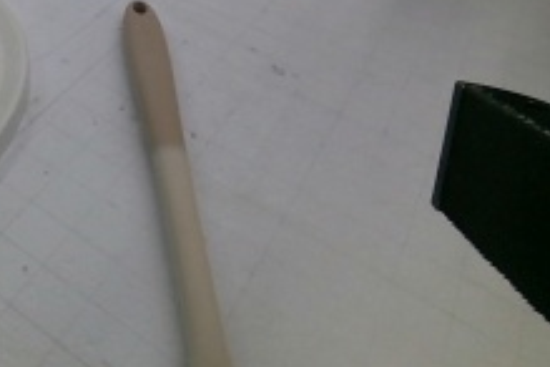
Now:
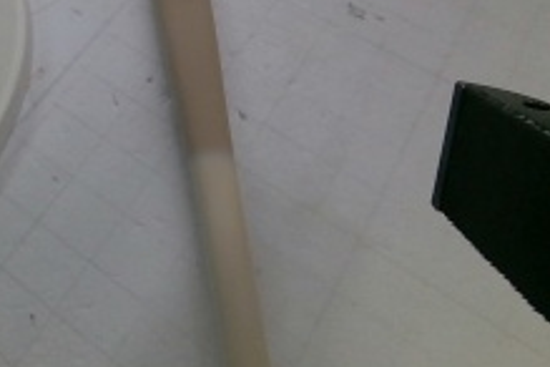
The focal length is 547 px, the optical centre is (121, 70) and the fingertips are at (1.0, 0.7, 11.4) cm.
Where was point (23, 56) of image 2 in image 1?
[23, 88]
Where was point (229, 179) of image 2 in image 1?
[185, 176]
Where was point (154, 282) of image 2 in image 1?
[123, 245]
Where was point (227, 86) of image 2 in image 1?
[182, 115]
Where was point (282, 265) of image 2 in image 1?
[224, 235]
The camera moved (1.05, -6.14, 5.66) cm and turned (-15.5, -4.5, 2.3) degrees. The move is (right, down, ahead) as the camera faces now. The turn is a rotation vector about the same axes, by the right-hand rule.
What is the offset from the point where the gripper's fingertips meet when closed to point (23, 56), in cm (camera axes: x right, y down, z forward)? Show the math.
Match in image 1: (23, 88)
Lens distortion: small
Corrected for the turn = (23, 88) rotated by (15.5, 4.5, -2.3) degrees = (63, -59)
Parallax in y = -59 - 56 = -115 px
Pixels from centre = -59 - 70 = -129 px
Depth = (focal length × move down - pixels from centre × move ahead) / parallax = (547 × (-6.14) - (-129) × 5.66) / (-115) = (-3358.58 - (-730.14)) / (-115) = -2628.44 / (-115) = 22.9 cm
Right of the camera = (x - centre x) × depth / focal length = (23 - 121) × 22.9 / 547 = -4.1 cm
Down from the camera = (y - centre y) × depth / focal length = (56 - 70) × 22.9 / 547 = -0.6 cm
Offset = (right, down, depth) - fingertips = (-4.1, -0.6, 22.9) - (1.0, 0.7, 11.4) = (-5.1, -1.3, 11.5) cm
If I closed now, would that point be between the fingertips? no
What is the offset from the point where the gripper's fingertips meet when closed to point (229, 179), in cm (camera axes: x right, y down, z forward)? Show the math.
Match in image 1: (185, 176)
Lens distortion: small
Corrected for the turn = (185, 176) rotated by (15.5, 4.5, -2.3) degrees = (229, 23)
Parallax in y = 23 - 179 = -156 px
Pixels from centre = 23 - 70 = -47 px
Depth = (focal length × move down - pixels from centre × move ahead) / parallax = (547 × (-6.14) - (-47) × 5.66) / (-156) = (-3358.58 - (-266.02)) / (-156) = -3092.56 / (-156) = 19.8 cm
Right of the camera = (x - centre x) × depth / focal length = (229 - 121) × 19.8 / 547 = 3.9 cm
Down from the camera = (y - centre y) × depth / focal length = (179 - 70) × 19.8 / 547 = 3.9 cm
Offset = (right, down, depth) - fingertips = (3.9, 3.9, 19.8) - (1.0, 0.7, 11.4) = (2.9, 3.2, 8.4) cm
If I closed now, would that point be between the fingertips? no
